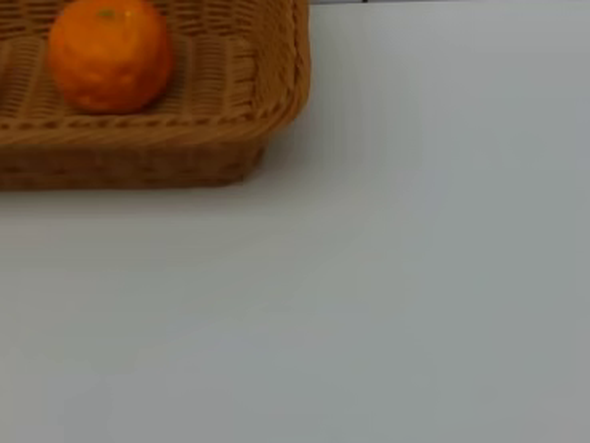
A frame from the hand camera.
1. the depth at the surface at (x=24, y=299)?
0.494 meters
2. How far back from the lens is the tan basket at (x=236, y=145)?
0.499 meters
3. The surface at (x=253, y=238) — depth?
0.522 meters
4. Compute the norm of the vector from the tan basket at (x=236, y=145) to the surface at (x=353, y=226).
0.080 meters
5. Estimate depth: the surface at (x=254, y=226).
0.529 meters
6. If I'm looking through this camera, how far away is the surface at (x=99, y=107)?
0.566 meters
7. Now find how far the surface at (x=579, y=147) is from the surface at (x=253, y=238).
0.198 meters
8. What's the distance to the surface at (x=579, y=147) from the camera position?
0.567 meters
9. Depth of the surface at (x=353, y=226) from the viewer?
0.527 meters
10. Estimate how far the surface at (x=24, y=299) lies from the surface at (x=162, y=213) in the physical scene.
0.089 meters
